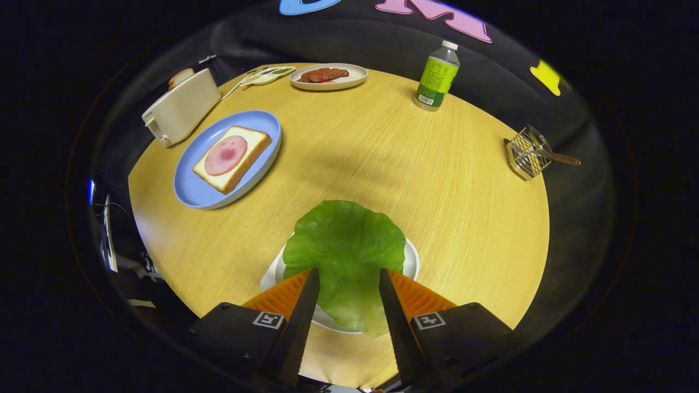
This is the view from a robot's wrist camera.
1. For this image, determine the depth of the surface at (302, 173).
23.0cm
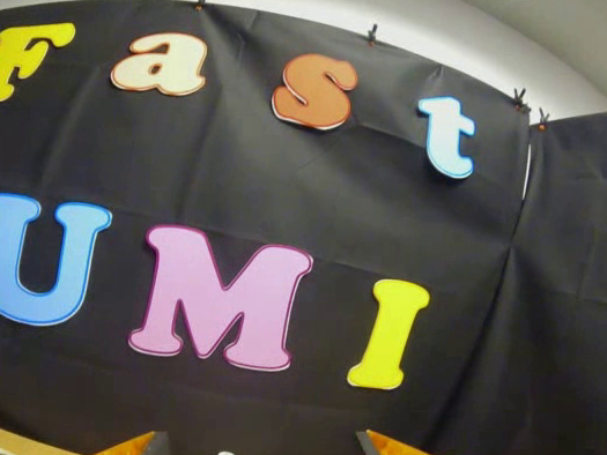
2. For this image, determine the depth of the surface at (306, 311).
81.7cm
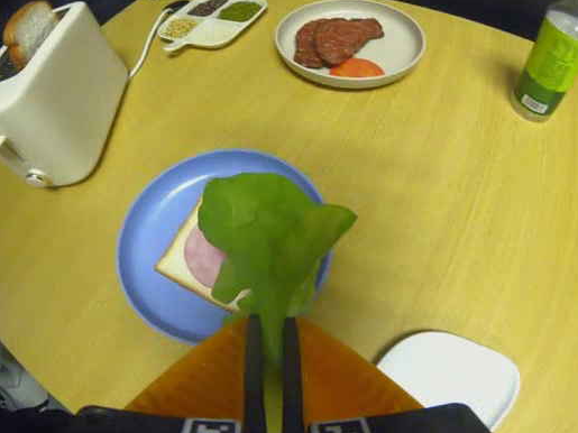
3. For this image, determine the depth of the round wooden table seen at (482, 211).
32.7cm
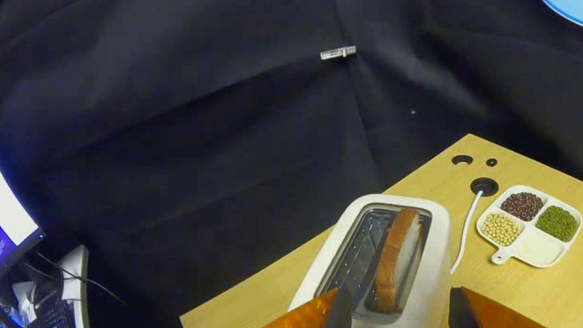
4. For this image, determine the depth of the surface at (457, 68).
63.7cm
